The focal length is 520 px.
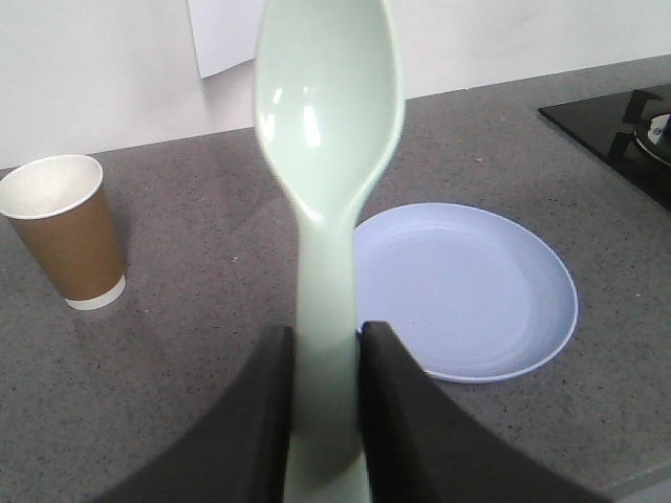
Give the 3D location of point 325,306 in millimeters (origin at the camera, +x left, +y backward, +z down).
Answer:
(-1, -115, 16)

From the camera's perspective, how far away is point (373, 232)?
1.792 feet

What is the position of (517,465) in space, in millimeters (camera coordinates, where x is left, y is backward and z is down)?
(-25, -68, 30)

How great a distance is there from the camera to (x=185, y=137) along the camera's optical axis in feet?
2.42

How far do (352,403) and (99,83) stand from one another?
669mm

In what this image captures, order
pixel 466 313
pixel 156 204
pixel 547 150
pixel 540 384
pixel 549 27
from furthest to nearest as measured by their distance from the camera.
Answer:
pixel 549 27 > pixel 547 150 > pixel 156 204 > pixel 466 313 > pixel 540 384

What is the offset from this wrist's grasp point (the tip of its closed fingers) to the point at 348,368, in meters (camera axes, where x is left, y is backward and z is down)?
(-0.004, 0.025, -0.005)

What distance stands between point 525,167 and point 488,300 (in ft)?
0.83

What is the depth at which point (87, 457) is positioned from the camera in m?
0.39

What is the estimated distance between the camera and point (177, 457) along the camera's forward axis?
0.07 m

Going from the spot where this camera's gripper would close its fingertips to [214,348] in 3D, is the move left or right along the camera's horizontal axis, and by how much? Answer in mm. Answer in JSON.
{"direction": "left", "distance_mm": 97}

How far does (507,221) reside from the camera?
53.9 centimetres

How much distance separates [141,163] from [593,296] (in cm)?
55.6

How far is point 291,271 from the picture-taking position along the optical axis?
1.751ft

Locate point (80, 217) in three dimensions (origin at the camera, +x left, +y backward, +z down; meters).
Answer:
(0.198, -0.426, -0.013)

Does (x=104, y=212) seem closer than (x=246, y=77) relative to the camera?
Yes

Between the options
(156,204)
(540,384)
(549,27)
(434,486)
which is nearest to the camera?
(434,486)

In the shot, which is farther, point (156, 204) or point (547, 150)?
point (547, 150)

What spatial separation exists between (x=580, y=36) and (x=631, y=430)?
0.62 m

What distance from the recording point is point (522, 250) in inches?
20.69

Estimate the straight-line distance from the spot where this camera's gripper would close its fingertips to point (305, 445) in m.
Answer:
0.02

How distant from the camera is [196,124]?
73.1 cm

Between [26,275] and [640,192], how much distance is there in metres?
0.69

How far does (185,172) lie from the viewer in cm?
67.4

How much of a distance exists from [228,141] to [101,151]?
17.1 centimetres

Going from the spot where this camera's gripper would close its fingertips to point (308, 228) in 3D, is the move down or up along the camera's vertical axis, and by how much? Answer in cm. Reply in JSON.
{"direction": "up", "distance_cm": 3.1}
